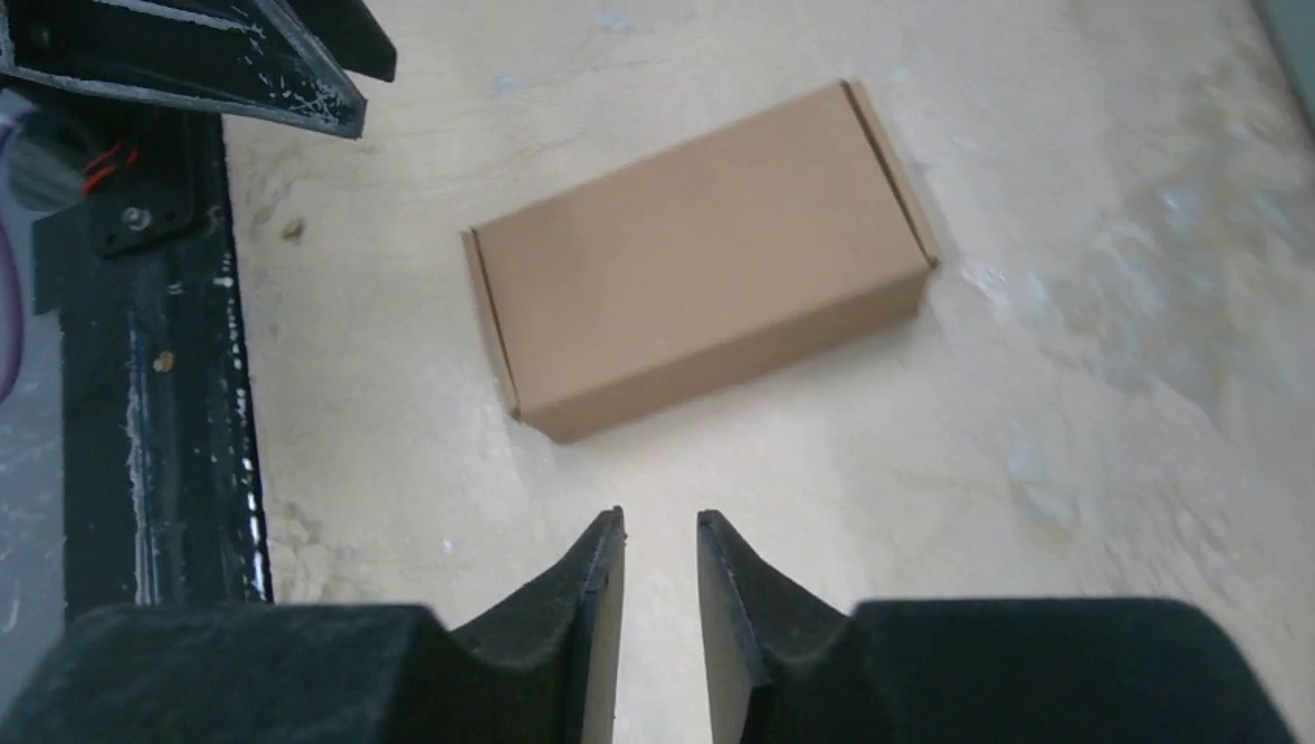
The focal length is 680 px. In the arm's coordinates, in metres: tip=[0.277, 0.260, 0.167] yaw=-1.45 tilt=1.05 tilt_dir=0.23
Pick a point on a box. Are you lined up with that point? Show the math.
Box: pixel (742, 251)
Where the gripper would land, going straight down: (730, 519)
Gap right in the image ~ 0.012 m
Gap up in the image ~ 0.104 m
Image right, in the arm's axes = (cos(yaw), sin(yaw)) = (cos(-1.45), sin(-1.45)) = (0.121, -0.993)
Image up, in the arm's axes = (-sin(yaw), cos(yaw)) = (0.993, 0.121)
Move = gap right * image right + gap up * image up = 0.012 * (0.121, -0.993) + 0.104 * (0.993, 0.121) = (0.105, 0.001) m
New position = tip + move = (0.277, 0.260) + (0.105, 0.001) = (0.382, 0.261) m
Length of the move = sqrt(0.105**2 + 0.001**2) = 0.105 m
Lined up (within 0.02 m)? 0.105 >= 0.02, so no
